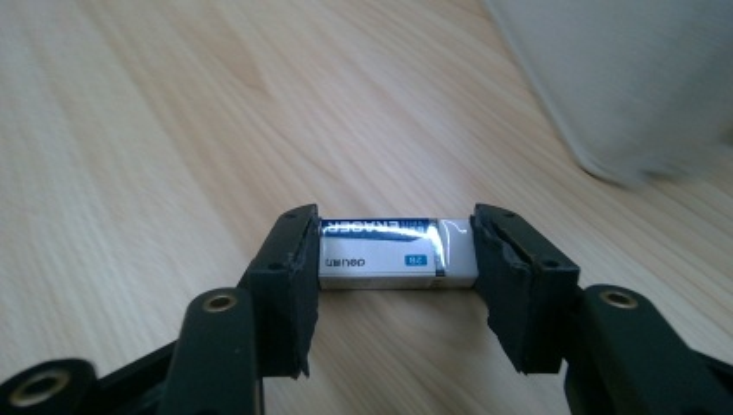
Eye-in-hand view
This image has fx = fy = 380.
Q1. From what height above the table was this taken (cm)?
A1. The camera is at 10.6 cm.

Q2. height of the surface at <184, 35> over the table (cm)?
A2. It's 0.0 cm up.

